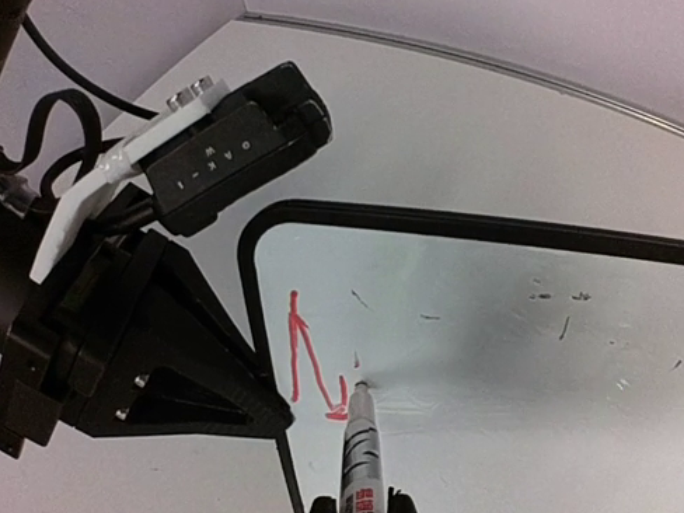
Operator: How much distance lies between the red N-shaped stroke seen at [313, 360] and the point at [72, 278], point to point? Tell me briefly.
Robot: Looks like 0.082m.
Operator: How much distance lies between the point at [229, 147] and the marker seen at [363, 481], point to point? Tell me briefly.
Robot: Looks like 0.083m.
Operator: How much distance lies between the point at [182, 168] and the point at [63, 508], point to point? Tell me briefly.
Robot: Looks like 0.326m.
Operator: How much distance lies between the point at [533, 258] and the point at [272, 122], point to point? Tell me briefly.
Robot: Looks like 0.074m.
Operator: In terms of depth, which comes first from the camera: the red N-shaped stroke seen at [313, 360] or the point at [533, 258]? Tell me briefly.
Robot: Looks like the point at [533, 258].
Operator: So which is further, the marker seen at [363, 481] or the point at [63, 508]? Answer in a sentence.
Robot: The point at [63, 508] is more distant.
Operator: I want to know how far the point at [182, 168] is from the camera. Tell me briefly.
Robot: Somewhere near 0.118m.
